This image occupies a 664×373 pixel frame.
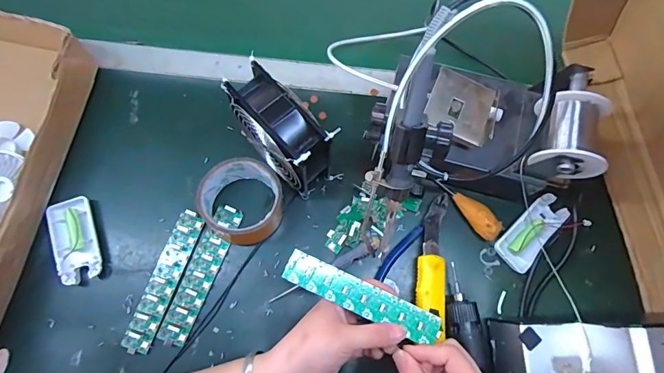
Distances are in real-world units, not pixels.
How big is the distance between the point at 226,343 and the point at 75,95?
0.344 metres

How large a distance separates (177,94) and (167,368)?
0.321 m

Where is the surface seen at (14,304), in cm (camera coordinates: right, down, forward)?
(-34.0, 12.6, 43.2)

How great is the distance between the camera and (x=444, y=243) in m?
0.462

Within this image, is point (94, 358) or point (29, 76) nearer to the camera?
point (94, 358)

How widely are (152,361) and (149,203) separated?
174 millimetres

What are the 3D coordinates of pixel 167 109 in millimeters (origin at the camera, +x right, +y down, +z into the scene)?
(-206, -97, 505)

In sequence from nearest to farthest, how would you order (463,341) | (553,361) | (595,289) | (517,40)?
(553,361)
(463,341)
(595,289)
(517,40)

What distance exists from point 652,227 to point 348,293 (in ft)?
1.197

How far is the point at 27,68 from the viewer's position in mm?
600

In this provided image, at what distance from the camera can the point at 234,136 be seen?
1.665 feet

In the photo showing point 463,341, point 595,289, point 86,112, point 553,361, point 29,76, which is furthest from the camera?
point 29,76

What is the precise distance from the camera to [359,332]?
0.362 meters

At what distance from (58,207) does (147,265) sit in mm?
120

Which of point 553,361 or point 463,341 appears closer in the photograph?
point 553,361

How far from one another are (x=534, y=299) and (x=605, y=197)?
0.507 feet

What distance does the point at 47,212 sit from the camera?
0.452 m

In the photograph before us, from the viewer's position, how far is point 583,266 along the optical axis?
46.2 cm

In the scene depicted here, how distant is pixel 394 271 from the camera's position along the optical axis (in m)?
0.456

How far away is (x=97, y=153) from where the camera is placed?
1.596 ft

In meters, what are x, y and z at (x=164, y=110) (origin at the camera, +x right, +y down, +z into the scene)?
(-0.210, -0.095, 0.505)

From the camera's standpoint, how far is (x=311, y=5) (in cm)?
86.9

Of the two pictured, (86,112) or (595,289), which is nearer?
(595,289)
